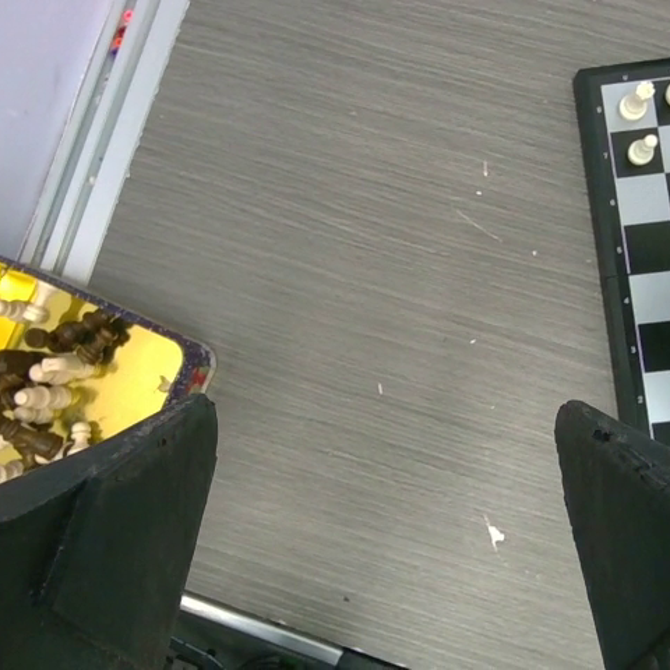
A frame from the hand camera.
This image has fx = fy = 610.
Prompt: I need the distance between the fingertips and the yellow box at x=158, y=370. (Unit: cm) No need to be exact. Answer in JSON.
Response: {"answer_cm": 31}

